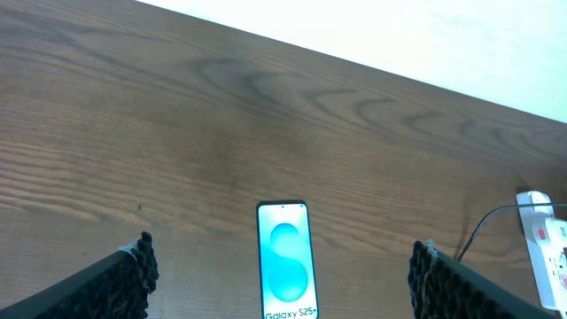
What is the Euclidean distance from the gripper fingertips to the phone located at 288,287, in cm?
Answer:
The Euclidean distance from the gripper fingertips to the phone located at 288,287 is 31 cm.
